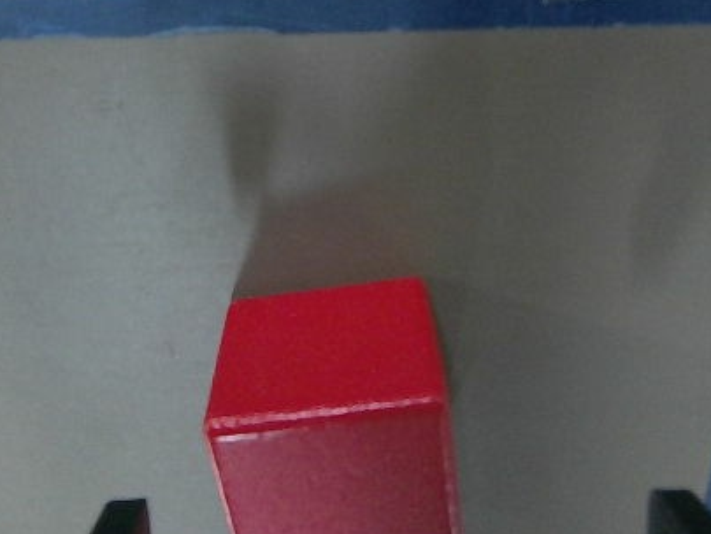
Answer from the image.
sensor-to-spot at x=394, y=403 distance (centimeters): 16.3
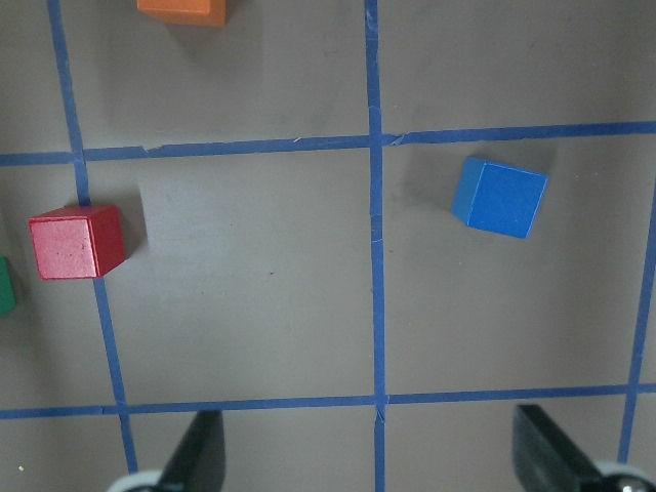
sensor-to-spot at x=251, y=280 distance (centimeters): 42.0
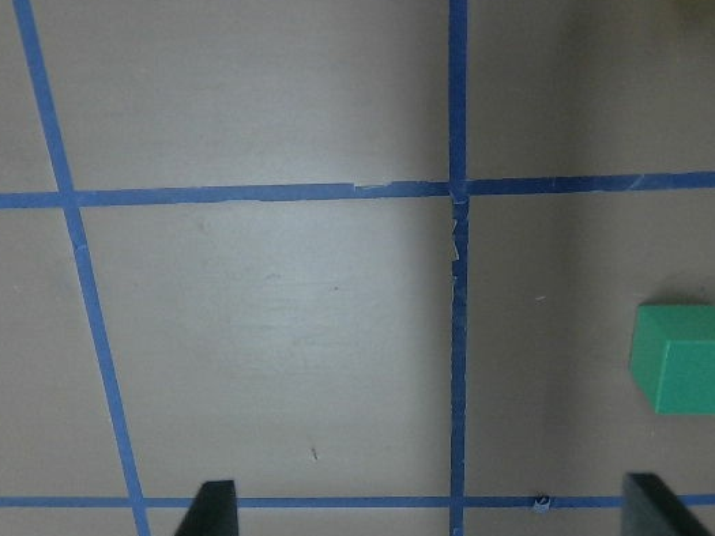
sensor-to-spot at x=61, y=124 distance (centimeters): 37.9
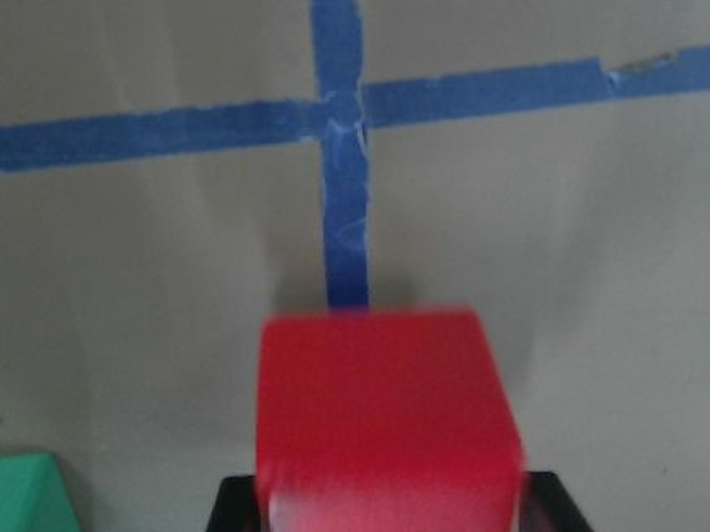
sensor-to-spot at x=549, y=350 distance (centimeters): 19.6
